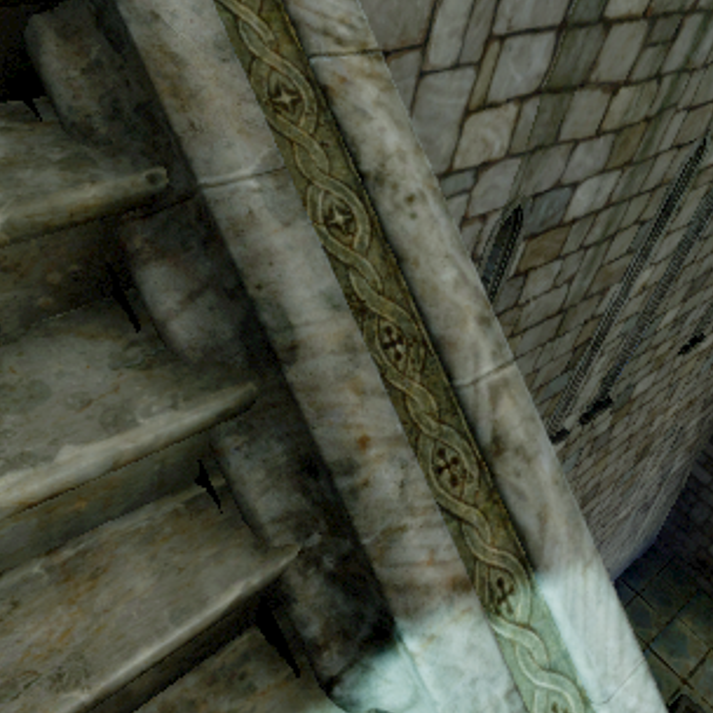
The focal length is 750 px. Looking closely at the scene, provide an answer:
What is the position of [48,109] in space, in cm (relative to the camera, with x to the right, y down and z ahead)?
(-60, -49, 153)

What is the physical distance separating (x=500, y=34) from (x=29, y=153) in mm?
2399

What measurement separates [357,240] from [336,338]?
0.24 m

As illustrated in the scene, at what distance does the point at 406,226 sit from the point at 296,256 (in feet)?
0.94

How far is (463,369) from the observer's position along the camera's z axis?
5.19 feet

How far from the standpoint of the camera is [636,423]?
9.99m

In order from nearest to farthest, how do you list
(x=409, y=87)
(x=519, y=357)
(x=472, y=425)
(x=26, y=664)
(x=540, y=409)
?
(x=26, y=664) < (x=472, y=425) < (x=409, y=87) < (x=519, y=357) < (x=540, y=409)

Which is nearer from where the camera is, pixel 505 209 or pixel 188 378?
pixel 188 378

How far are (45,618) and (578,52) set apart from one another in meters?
3.49

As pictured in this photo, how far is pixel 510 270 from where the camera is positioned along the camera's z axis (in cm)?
469

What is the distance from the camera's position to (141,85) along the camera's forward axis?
4.70ft

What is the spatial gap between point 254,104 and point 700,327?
372 inches

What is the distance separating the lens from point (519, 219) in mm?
4381

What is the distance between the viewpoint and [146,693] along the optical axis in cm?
140

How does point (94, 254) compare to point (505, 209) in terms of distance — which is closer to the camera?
point (94, 254)

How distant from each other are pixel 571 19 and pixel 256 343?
2.83 meters

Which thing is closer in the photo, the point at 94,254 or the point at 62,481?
the point at 62,481

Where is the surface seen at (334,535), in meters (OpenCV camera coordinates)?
(-0.04, 0.35, 1.46)

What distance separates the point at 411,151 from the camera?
1.64 metres

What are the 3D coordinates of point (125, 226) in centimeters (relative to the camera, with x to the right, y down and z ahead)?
(-43, -25, 146)

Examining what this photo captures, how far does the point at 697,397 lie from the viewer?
1168 centimetres

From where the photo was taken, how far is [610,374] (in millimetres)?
7898

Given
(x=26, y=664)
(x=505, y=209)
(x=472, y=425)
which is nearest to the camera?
(x=26, y=664)
